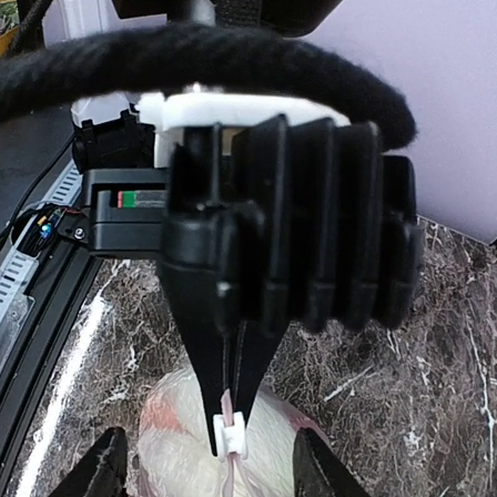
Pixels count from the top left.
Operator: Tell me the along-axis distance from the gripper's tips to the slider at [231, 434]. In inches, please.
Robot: 0.8 in along the approach axis.
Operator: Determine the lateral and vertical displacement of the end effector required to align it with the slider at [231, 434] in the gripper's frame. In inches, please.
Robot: Move 0.3 in right and 0.8 in down.
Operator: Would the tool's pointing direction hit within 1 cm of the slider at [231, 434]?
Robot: no
